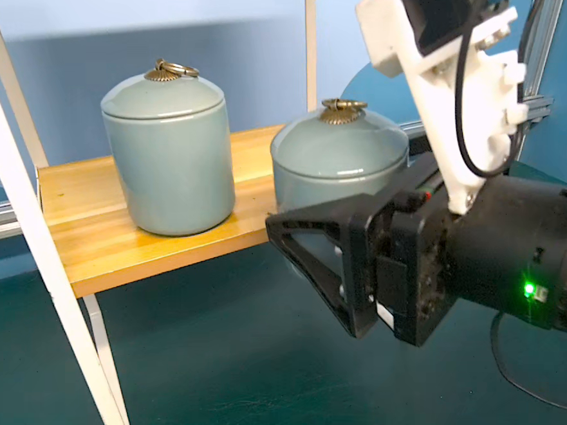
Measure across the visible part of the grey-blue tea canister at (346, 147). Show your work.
True size ≈ 7.1 cm
Edges: (273, 162), (407, 135)
Apparent size = √((407 - 273)² + (162 - 135)²) = 137 px
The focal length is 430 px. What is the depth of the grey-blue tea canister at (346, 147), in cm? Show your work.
Depth = focal length · true size / apparent size = 430 · 7.1 / 137 = 22.3 cm
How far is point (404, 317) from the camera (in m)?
0.18
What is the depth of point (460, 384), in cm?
38.3
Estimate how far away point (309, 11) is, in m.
0.42
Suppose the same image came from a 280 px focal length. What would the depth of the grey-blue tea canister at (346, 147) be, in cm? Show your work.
Depth = focal length · true size / apparent size = 280 · 7.1 / 137 = 14.5 cm
